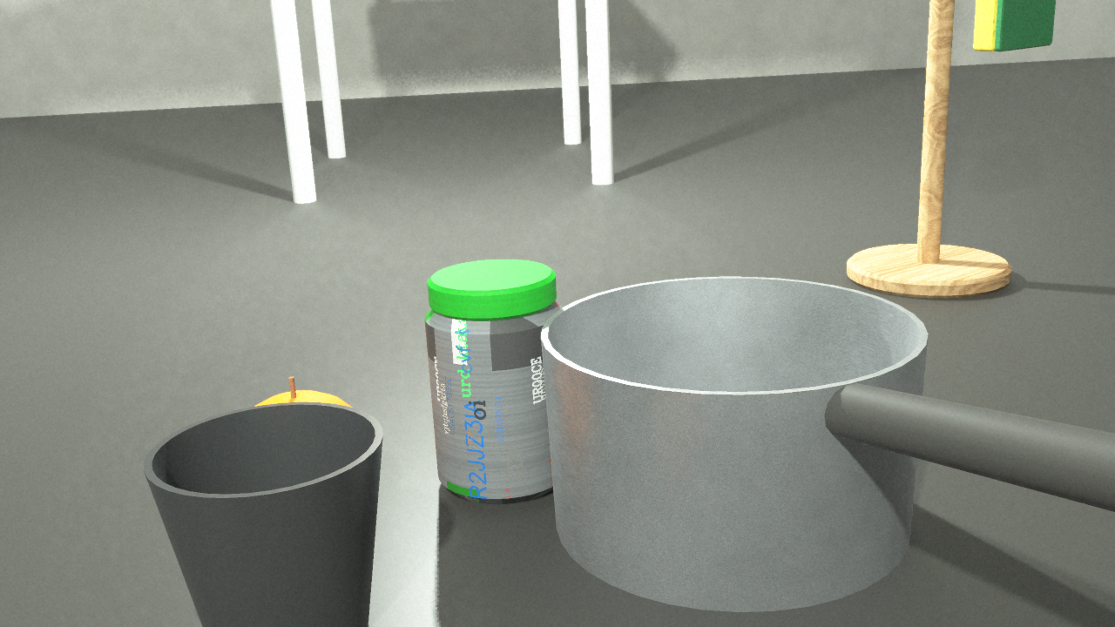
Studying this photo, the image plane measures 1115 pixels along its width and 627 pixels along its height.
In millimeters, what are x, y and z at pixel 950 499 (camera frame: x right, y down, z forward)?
(189, 90, 518)

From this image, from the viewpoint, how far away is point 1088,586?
0.440 meters

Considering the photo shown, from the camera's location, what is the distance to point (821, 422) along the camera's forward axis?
0.411 m

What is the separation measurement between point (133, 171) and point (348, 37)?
3.545 feet

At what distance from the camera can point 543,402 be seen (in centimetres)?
52.2

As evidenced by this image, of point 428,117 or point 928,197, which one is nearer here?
point 928,197

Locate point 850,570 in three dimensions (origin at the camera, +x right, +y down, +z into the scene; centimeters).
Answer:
(12.0, 10.5, 43.9)

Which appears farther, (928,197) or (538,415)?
(928,197)

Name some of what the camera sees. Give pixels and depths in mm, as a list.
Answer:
- cup (278, 532): 380 mm
- jar (490, 378): 509 mm

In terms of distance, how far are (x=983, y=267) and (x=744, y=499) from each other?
0.529 m

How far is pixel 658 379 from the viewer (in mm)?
573

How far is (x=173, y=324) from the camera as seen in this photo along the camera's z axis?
86.2 centimetres

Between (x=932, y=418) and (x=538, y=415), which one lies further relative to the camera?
(x=538, y=415)

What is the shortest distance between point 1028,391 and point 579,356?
0.293 m

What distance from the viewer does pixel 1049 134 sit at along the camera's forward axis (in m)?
1.604

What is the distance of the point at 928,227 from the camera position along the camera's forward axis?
87.2cm

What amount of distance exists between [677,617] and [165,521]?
0.658 ft

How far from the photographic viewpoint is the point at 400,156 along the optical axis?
1.696 meters
